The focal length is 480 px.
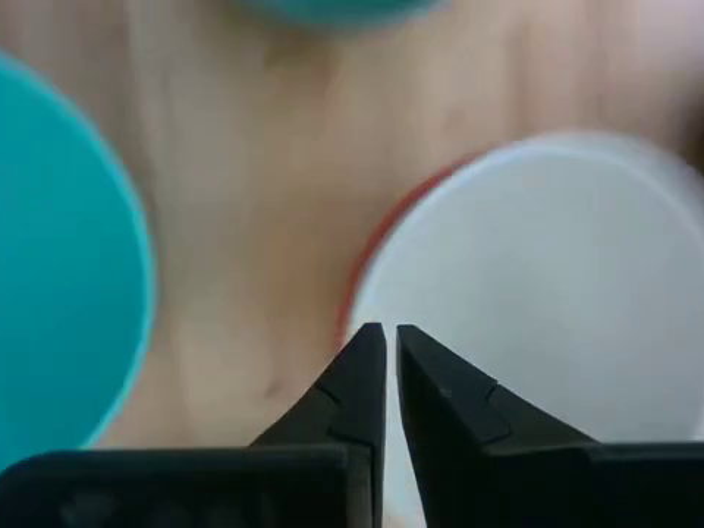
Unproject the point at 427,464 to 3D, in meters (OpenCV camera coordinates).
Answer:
(0.013, 0.034, 0.082)

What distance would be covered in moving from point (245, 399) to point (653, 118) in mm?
267

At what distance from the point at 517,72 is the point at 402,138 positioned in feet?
0.235

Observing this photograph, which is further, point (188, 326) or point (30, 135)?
point (188, 326)

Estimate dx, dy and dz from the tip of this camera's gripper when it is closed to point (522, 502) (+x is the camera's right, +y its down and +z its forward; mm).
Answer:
(6, 7, -59)

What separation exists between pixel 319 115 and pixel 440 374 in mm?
178

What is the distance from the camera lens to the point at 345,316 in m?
0.240

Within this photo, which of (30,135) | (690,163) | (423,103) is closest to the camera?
(30,135)

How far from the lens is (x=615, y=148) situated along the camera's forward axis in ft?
0.856

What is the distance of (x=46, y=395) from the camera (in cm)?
17.8

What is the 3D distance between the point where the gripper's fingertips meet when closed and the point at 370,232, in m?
0.134

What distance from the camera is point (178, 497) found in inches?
1.38

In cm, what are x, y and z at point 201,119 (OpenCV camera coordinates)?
(-6.9, -6.7, 22.0)

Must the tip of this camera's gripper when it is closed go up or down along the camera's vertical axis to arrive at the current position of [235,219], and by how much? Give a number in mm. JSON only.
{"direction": "up", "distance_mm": 39}

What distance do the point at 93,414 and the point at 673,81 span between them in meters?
0.326

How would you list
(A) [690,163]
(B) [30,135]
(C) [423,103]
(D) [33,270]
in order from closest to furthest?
(B) [30,135] < (D) [33,270] < (C) [423,103] < (A) [690,163]

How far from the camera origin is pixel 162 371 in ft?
0.740

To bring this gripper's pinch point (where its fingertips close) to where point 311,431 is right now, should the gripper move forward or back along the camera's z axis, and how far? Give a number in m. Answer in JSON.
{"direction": "back", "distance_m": 0.049}

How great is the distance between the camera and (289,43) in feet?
0.738

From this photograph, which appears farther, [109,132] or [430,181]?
[430,181]

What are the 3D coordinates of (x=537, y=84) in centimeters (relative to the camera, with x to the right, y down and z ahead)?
(9.8, -9.5, 25.0)

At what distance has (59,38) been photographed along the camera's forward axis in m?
0.207

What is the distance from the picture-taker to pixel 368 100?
23.4 centimetres

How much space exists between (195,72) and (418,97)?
0.350 feet

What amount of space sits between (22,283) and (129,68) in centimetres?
10.4

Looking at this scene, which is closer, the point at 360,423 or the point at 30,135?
the point at 360,423

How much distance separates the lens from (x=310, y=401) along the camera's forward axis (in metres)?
0.069
